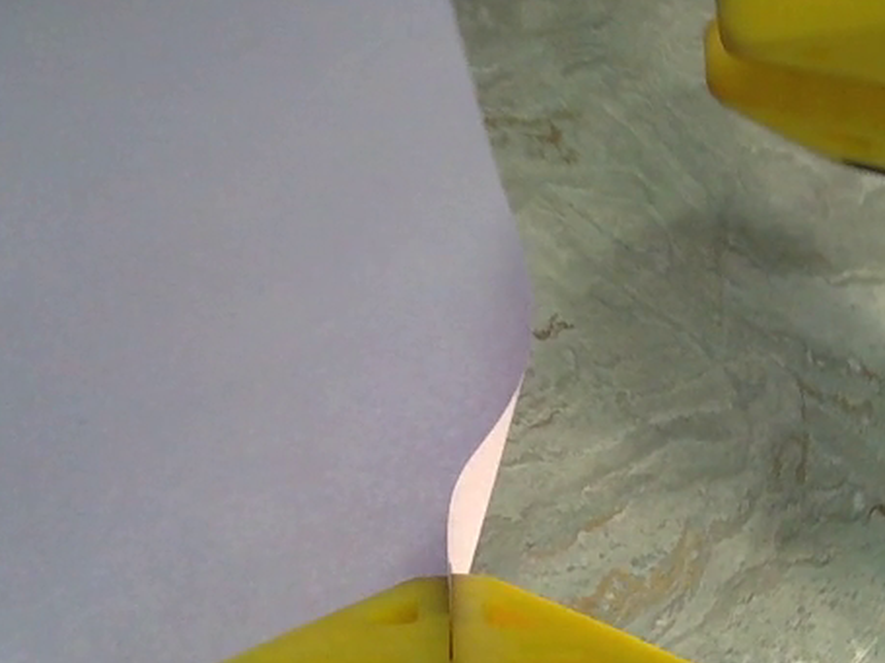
In the gripper frame, the vertical correction needed to align with the paper at column 168, row 298 is 0.6 inches up.
Centering the tool tip on the paper at column 168, row 298 calls for a sideways translation of 2.1 inches to the left.
